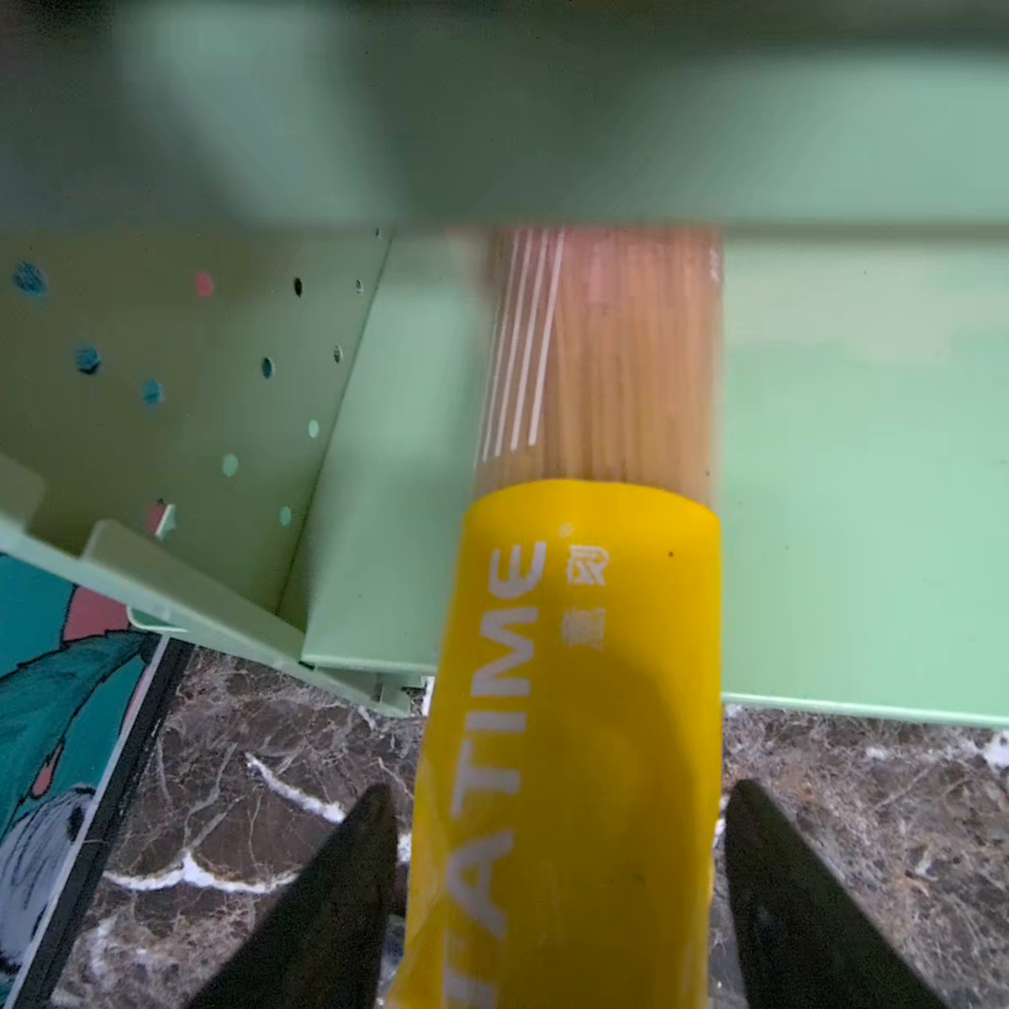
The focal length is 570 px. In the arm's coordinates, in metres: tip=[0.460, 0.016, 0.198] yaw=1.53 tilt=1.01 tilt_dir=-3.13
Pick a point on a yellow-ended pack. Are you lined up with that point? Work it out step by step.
Yellow-ended pack: pixel (578, 654)
Where the gripper would land if it went straight down: (552, 815)
Gap right in the image ≈ 0.006 m
Gap up in the image ≈ 0.023 m
Image right, in the arm's axes = (cos(yaw), sin(yaw)) = (cos(1.53), sin(1.53)) = (0.041, 0.999)
Image up, in the arm's axes = (-sin(yaw), cos(yaw)) = (-0.999, 0.041)
Move = gap right × image right + gap up × image up = 0.006 × (0.041, 0.999) + 0.023 × (-0.999, 0.041) = (-0.023, 0.007) m
New position = tip + move = (0.460, 0.016) + (-0.023, 0.007) = (0.437, 0.023) m
Length of the move = √((-0.023)² + 0.007²) = 0.024 m
Lined up (within 0.02 m)? 0.024 ≥ 0.02, so no
